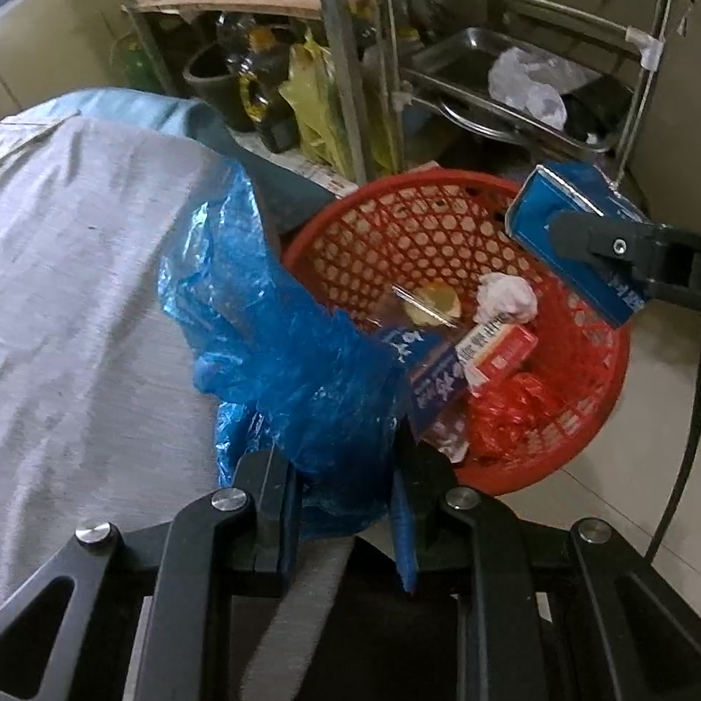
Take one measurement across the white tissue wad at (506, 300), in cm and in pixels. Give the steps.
Real size ≈ 4.0 cm
Edges: (506, 274), (506, 322)
Apparent size = 322 − 274 = 48 px
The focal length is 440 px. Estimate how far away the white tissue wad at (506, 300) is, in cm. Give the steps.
Depth = focal length × real size / apparent size = 440 × 4.0 / 48 = 36.7 cm
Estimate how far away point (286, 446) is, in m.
0.091
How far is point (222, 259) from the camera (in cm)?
10.2
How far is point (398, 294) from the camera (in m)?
0.406
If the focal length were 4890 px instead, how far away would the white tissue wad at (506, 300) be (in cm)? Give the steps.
Depth = focal length × real size / apparent size = 4890 × 4.0 / 48 = 407.5 cm
